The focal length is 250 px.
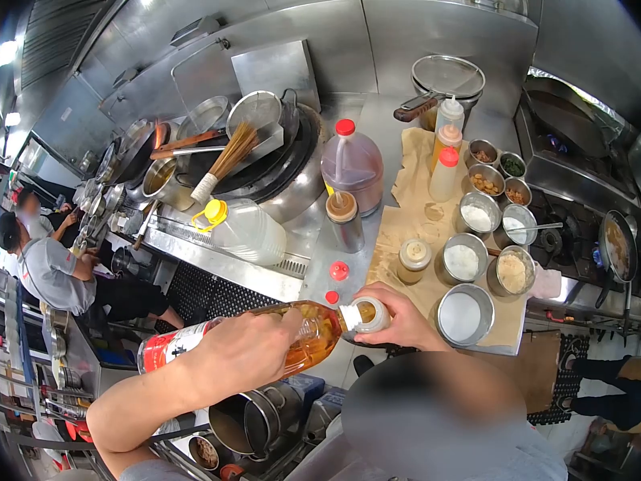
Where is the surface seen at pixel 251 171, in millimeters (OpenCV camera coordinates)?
(-231, -228, 783)

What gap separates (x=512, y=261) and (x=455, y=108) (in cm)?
43.2

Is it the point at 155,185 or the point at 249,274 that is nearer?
the point at 249,274

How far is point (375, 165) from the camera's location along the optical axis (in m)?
0.537

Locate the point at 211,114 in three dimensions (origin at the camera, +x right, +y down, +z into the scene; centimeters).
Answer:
(-58.1, -67.1, 111.0)

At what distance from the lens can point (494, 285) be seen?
0.536 meters

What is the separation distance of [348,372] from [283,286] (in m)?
0.858

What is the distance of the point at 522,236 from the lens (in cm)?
53.9

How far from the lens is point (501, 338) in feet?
1.567

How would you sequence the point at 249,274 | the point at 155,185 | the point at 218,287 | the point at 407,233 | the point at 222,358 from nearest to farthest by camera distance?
the point at 222,358 → the point at 407,233 → the point at 249,274 → the point at 155,185 → the point at 218,287

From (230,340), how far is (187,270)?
6.457ft

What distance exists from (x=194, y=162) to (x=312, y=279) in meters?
0.604

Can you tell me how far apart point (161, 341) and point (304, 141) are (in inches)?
27.96

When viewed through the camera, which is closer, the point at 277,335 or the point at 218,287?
the point at 277,335

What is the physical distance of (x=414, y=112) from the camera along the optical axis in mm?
396

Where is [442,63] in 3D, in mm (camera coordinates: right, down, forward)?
(412, -607, 609)

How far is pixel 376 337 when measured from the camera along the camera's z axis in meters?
0.343

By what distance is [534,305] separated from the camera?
61.4cm

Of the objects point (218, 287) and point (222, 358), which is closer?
point (222, 358)

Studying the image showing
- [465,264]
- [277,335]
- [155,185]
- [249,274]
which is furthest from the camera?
[155,185]

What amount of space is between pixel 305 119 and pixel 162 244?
0.792 metres

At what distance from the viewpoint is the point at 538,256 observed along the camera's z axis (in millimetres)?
553

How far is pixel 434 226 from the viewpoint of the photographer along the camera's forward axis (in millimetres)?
646
